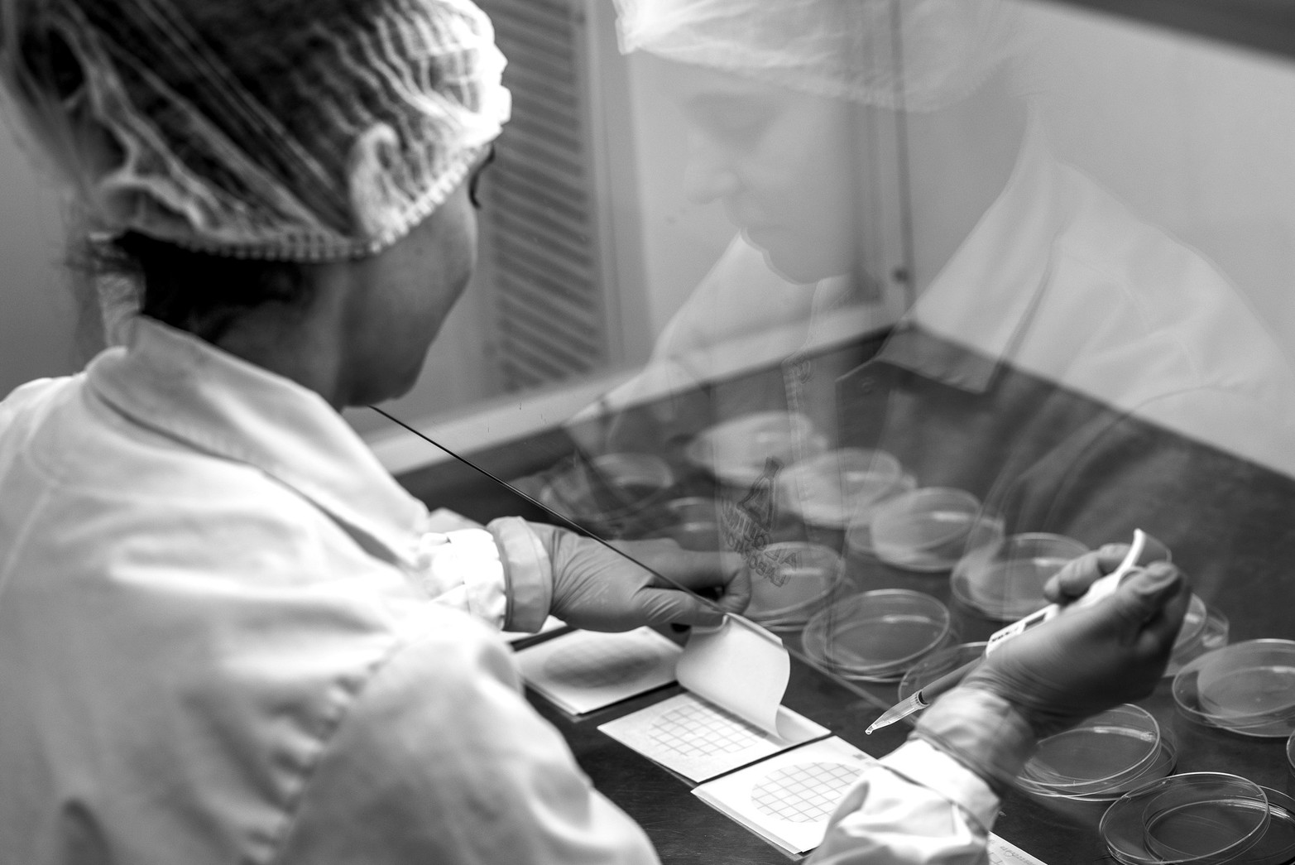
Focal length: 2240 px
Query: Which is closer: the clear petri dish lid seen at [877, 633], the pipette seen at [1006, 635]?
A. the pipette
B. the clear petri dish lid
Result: A. the pipette
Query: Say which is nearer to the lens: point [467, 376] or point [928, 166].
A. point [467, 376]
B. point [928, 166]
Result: B. point [928, 166]
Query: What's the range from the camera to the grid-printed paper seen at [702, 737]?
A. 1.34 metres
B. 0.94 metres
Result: A. 1.34 metres
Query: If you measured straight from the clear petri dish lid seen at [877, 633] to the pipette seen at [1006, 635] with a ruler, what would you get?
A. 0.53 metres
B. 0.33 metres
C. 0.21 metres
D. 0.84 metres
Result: C. 0.21 metres
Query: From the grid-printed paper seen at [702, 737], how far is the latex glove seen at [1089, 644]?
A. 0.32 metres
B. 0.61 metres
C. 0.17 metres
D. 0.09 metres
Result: A. 0.32 metres
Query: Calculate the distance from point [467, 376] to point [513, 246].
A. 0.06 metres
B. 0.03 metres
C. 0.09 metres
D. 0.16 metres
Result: C. 0.09 metres
